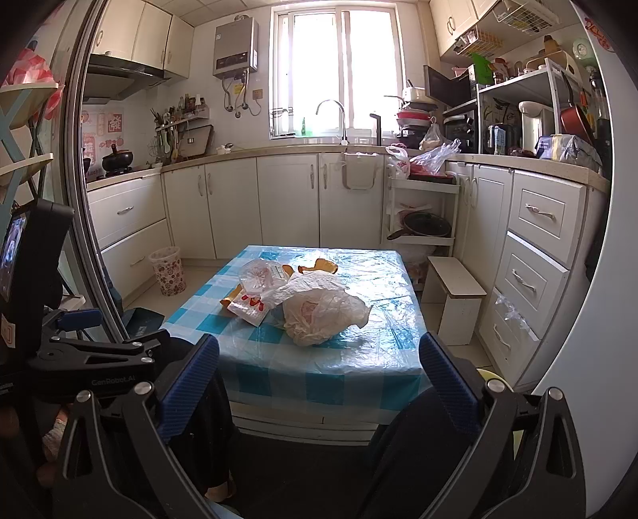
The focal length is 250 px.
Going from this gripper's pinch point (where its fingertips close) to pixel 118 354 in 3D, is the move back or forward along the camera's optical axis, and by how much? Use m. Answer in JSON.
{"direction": "back", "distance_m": 0.030}

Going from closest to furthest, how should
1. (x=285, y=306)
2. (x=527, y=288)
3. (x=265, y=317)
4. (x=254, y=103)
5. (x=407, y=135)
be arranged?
(x=285, y=306), (x=265, y=317), (x=527, y=288), (x=407, y=135), (x=254, y=103)

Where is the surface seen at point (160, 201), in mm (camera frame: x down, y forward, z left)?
(-464, 1421, 1118)

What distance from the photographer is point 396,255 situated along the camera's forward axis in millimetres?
710

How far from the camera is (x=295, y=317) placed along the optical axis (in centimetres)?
37.5

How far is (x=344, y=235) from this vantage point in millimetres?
1438

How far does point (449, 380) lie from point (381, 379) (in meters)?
0.258

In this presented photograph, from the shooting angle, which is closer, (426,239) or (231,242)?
(426,239)

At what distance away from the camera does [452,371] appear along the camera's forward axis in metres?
0.079

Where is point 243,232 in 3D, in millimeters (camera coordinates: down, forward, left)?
(-226, 1511, 489)

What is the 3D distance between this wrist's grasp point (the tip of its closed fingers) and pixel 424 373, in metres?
0.254

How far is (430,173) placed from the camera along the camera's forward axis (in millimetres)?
1053

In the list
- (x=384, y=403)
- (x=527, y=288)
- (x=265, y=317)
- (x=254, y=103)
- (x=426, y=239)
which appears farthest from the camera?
(x=254, y=103)

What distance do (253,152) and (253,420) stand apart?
4.405 feet

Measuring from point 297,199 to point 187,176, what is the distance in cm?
77.3

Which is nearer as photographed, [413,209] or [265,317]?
[265,317]

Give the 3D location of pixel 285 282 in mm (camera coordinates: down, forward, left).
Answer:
(27, 429, 59)

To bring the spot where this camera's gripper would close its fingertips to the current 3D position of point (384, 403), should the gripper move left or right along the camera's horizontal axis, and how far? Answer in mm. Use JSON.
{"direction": "right", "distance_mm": 93}

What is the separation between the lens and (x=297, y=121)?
172.1 centimetres

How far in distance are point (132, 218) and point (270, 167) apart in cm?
92.0

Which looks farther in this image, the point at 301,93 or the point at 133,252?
the point at 301,93

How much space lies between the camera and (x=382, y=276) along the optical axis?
1.944ft

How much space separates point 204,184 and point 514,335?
1.762 m

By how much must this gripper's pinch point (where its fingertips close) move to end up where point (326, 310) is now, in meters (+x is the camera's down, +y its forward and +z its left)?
(0.032, 0.253, -0.011)

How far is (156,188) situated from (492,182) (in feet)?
6.250

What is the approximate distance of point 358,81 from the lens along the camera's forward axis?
5.047ft

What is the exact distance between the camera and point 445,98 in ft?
3.972
